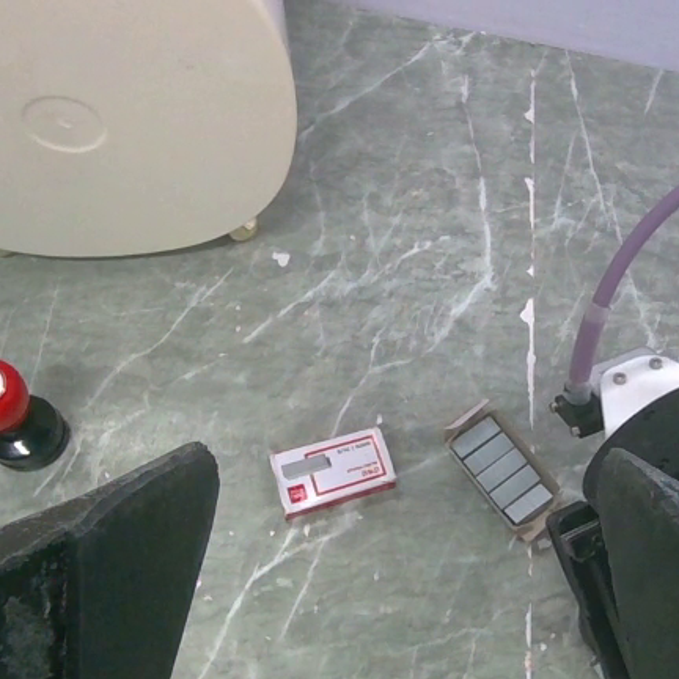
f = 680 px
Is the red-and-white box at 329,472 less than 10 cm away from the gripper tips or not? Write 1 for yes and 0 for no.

0

